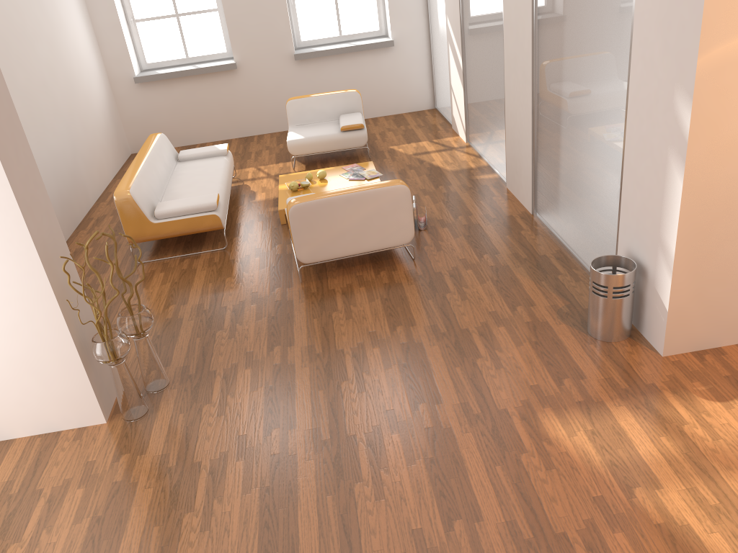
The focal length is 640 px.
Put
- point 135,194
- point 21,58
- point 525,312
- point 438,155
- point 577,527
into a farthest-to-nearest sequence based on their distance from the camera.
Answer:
1. point 438,155
2. point 21,58
3. point 135,194
4. point 525,312
5. point 577,527

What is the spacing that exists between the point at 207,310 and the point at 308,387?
4.32 feet

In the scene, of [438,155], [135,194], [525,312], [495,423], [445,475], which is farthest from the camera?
[438,155]

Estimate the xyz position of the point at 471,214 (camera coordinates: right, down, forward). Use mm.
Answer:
(904, -549, 5624)

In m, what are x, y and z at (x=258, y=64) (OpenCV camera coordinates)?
(-1.47, -2.82, 8.50)

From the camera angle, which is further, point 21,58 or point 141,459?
point 21,58

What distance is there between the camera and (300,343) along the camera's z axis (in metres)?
4.13

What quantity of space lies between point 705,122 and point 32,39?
6.01 m

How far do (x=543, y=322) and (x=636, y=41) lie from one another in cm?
169

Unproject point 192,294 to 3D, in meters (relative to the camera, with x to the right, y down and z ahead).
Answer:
(-1.36, 0.14, 4.92)

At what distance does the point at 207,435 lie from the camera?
136 inches

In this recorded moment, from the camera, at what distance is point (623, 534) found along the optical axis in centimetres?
260

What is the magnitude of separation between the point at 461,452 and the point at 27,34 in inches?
225

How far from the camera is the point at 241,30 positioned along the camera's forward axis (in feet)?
27.2

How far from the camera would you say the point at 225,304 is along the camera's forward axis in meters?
4.70

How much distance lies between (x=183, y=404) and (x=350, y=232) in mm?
1738

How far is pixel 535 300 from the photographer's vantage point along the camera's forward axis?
167 inches

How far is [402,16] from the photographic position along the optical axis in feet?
27.7

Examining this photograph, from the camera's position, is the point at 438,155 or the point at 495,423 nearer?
the point at 495,423

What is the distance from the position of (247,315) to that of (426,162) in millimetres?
3280

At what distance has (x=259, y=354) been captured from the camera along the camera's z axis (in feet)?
13.4

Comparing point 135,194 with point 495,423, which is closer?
point 495,423

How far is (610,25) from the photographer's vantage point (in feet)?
11.8
